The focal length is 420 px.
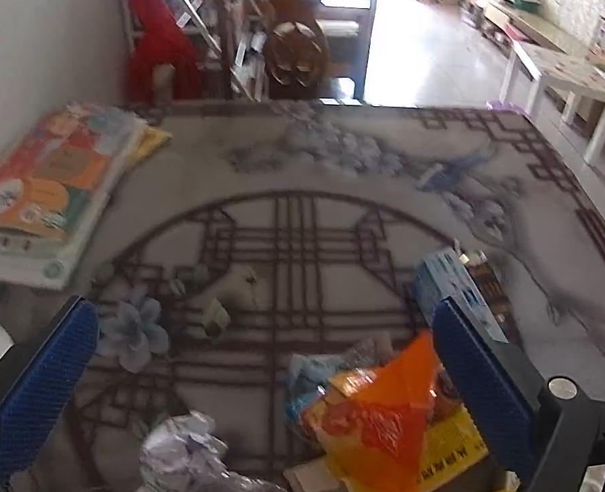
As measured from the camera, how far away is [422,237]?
0.464 m

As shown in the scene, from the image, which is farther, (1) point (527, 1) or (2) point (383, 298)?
(1) point (527, 1)

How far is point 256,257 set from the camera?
1.428 ft

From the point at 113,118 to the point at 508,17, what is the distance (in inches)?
139.18

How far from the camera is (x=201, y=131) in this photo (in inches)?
23.58

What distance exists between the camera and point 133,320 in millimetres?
370

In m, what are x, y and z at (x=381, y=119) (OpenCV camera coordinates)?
(0.130, -0.200, 0.642)

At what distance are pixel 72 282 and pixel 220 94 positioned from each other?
0.767m

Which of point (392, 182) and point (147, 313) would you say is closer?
point (147, 313)

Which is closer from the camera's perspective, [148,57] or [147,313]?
[147,313]

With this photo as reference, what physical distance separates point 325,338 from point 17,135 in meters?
0.568

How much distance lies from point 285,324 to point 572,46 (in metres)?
3.153

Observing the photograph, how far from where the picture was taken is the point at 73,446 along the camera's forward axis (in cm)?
27.8

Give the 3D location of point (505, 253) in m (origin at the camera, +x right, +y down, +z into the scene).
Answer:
(0.239, 0.015, 0.449)

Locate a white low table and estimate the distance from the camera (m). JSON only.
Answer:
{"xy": [570, 83], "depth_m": 1.664}

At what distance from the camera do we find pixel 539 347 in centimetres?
36.3

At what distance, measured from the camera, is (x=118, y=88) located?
3.060 feet

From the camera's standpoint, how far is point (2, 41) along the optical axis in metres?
0.454
